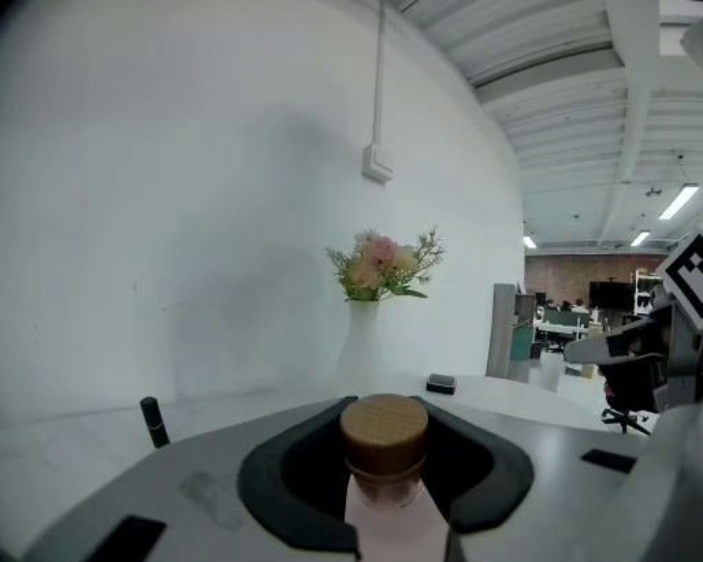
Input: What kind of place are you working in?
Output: It looks like an open office with white walls and a white ceiling.
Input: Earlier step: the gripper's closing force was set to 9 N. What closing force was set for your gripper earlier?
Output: 9 N
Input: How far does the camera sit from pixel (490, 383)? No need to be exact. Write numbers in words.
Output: Four hundred five millimetres.
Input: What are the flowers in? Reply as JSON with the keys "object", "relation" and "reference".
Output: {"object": "flowers", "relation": "in", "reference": "white vase"}
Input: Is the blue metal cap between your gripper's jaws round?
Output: It's round, but brown and wooden-looking, not blue metal.
